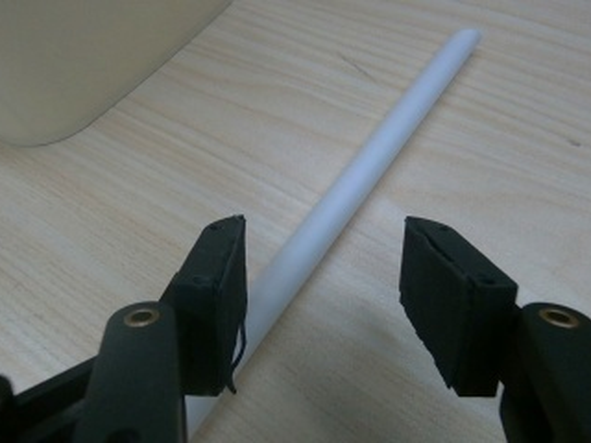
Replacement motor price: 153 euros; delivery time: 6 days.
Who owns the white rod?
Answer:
I can't tell from the photo who owns it.
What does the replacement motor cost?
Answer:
153 euros
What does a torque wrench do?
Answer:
It tightens bolts or nuts to a set torque.
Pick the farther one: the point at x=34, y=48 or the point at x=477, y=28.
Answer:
The point at x=477, y=28
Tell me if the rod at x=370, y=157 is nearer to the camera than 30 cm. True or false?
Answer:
True
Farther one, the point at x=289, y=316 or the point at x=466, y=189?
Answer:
The point at x=466, y=189
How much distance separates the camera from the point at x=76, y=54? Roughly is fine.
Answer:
About 14 cm
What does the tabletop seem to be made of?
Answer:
Wood
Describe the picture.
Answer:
A long, pale rod lies diagonally on a light wood-grain surface between two black gripper fingers, with part of a beige object at the upper left.
